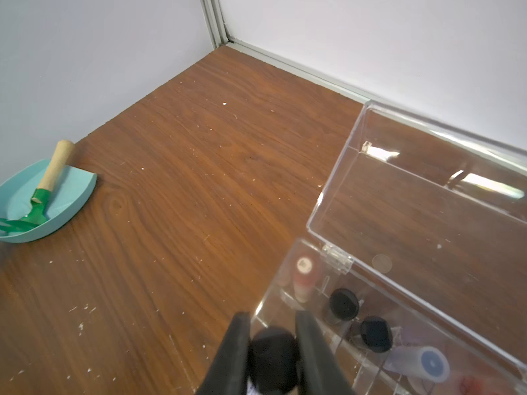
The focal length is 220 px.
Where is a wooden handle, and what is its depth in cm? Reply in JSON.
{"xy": [65, 147], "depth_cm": 38.1}
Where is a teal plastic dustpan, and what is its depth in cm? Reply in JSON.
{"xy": [8, 203], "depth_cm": 35.1}
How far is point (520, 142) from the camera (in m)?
0.291
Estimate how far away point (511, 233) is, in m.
0.255
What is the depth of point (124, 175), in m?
0.368
